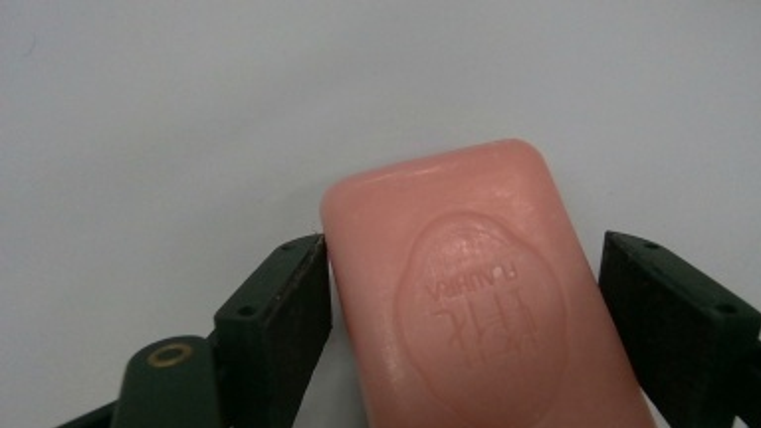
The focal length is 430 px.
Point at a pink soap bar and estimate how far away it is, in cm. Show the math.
Position in the image: (500, 389)
Edges: (356, 358), (601, 300)
Size in the image = sqrt((601 - 356)**2 + (358 - 300)**2) = 252 px
Real size ~ 5.1 cm
Depth = focal length * real size / size in the image = 430 * 5.1 / 252 = 8.7 cm
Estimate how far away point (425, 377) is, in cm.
8.1
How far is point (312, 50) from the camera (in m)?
0.14
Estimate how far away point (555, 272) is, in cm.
8.8
